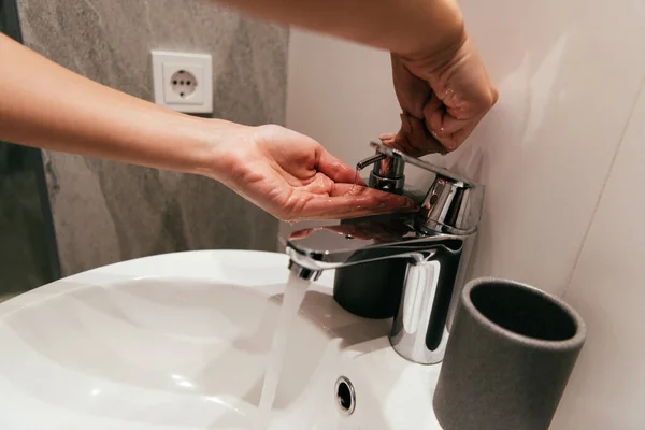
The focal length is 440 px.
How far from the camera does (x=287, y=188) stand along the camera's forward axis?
44 centimetres

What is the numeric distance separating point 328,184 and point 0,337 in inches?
14.5

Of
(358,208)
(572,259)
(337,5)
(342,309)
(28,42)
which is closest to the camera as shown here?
(337,5)

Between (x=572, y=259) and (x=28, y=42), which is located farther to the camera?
(x=28, y=42)

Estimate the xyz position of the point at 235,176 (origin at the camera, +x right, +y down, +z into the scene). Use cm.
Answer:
(-9, -4, 45)

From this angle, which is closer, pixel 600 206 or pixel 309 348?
pixel 600 206

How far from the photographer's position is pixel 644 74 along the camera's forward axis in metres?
0.30

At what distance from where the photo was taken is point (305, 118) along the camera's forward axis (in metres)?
0.77

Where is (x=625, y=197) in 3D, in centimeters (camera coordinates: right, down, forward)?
(21, -1, 31)

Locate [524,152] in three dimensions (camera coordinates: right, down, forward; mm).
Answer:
(176, -55, 387)

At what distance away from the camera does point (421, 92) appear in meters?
0.43

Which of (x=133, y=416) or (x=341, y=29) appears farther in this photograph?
(x=133, y=416)

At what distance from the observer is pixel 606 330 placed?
329mm

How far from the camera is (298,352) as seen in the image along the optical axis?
19.6 inches

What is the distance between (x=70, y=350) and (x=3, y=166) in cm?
40

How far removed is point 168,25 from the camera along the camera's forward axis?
69 cm

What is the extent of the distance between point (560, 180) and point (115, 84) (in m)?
0.63

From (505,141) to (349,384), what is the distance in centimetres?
27

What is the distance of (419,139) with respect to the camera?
454mm

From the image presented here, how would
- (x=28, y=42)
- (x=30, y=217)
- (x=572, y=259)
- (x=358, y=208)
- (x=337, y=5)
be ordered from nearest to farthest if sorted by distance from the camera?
(x=337, y=5) < (x=572, y=259) < (x=358, y=208) < (x=28, y=42) < (x=30, y=217)

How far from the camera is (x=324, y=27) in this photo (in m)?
0.30

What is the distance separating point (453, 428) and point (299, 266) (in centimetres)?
18

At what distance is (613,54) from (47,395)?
0.60m
